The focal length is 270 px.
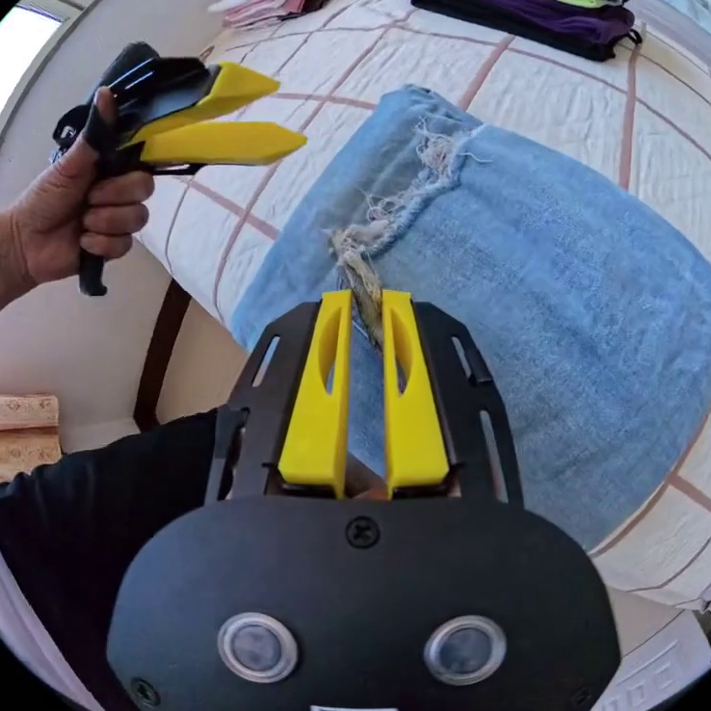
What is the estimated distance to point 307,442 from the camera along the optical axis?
7.0cm

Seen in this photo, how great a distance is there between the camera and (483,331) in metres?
0.154

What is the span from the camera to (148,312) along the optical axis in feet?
3.460

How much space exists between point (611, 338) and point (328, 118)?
1.290ft

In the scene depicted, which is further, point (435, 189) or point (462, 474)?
point (435, 189)

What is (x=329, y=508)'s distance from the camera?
52mm

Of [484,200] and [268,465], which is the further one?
[484,200]

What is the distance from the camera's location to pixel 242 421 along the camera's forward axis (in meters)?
0.075

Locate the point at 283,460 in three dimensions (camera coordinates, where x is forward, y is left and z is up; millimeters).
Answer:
(67, 19, -27)

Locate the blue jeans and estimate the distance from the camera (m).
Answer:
(532, 264), 0.142 m

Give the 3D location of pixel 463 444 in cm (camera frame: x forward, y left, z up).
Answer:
(6.7, -2.9, -2.5)

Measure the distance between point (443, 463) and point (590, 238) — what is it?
168mm

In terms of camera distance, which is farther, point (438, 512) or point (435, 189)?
point (435, 189)

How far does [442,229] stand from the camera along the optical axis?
0.168 m

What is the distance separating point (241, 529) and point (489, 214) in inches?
8.17

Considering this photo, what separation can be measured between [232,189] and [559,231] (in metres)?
0.428

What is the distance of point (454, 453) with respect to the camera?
0.216ft

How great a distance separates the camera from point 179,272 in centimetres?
41.0
